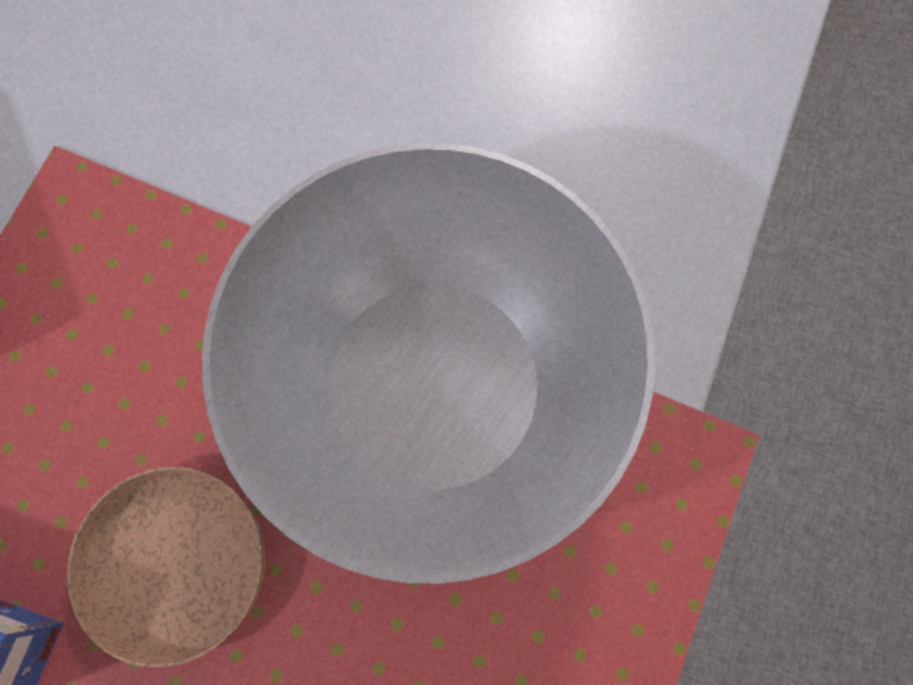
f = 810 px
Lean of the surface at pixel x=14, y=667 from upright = 0 degrees
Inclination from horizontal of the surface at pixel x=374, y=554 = 73 degrees
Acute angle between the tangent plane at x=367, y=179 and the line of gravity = 8 degrees
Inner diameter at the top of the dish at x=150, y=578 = 3.5 inches
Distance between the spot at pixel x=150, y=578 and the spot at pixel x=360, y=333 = 6.3 inches
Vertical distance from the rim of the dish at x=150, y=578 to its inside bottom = 0.5 inches
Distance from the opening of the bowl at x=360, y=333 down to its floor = 3.1 inches
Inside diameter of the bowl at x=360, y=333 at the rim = 7.4 inches
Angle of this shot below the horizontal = 76 degrees
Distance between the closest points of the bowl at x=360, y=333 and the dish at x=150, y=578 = 1.2 inches
